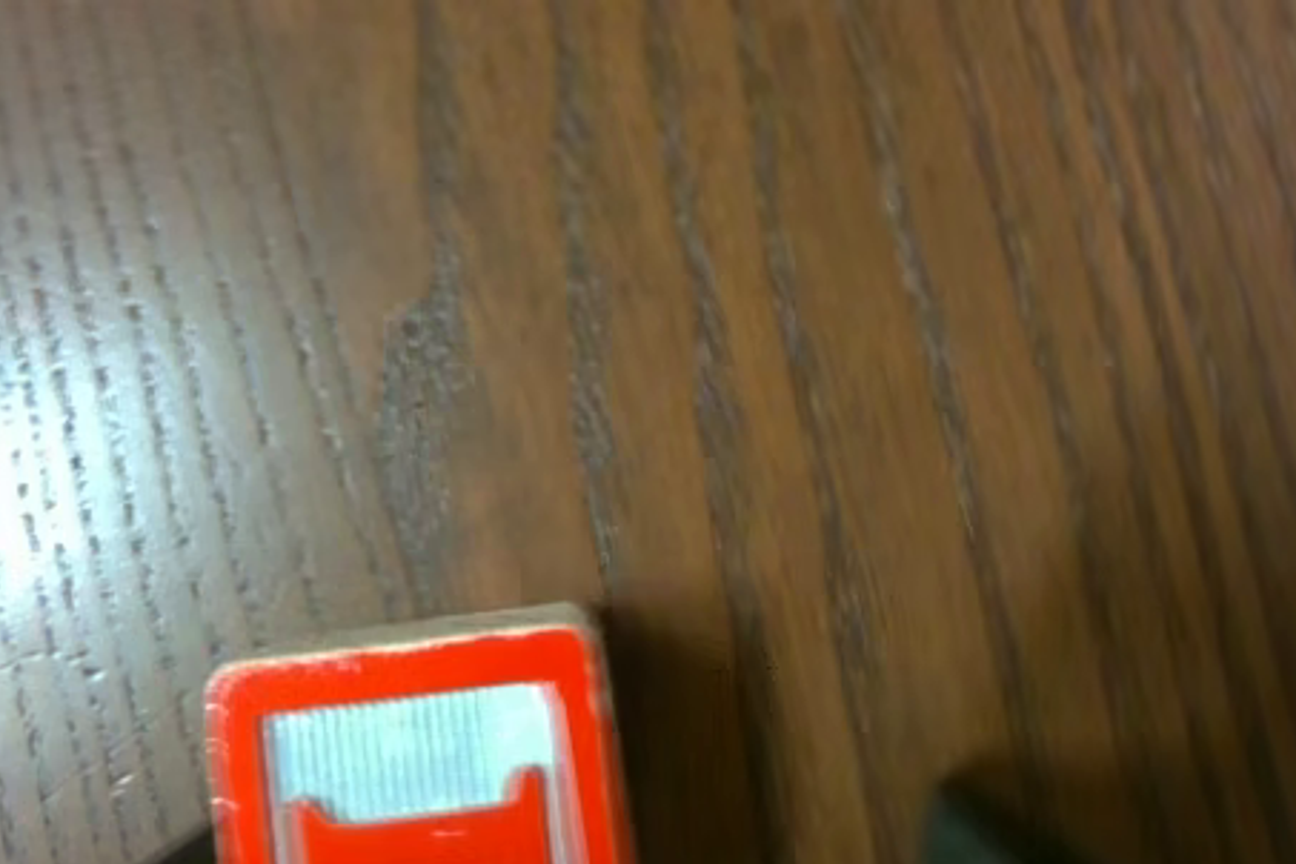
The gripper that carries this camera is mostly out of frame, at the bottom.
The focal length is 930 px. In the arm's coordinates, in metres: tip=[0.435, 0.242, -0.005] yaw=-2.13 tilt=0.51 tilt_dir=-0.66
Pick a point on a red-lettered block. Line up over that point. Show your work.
Red-lettered block: pixel (419, 791)
Spot straight below the gripper: (601, 851)
Offset right in the picture ≈ -0.015 m
Offset up in the picture ≈ 0.012 m
Picture right, in the arm's axes = (cos(yaw), sin(yaw)) = (cos(-2.13), sin(-2.13)) = (-0.531, -0.848)
Picture up, in the arm's axes = (-sin(yaw), cos(yaw)) = (0.848, -0.531)
Move = offset right × picture right + offset up × picture up = -0.015 × (-0.531, -0.848) + 0.012 × (0.848, -0.531) = (0.018, 0.006) m
New position = tip + move = (0.435, 0.242) + (0.018, 0.006) = (0.453, 0.248) m
Length of the move = √(0.018² + 0.006²) = 0.019 m
Lined up to begin with (within 0.02 m)? 0.019 < 0.02, so yes
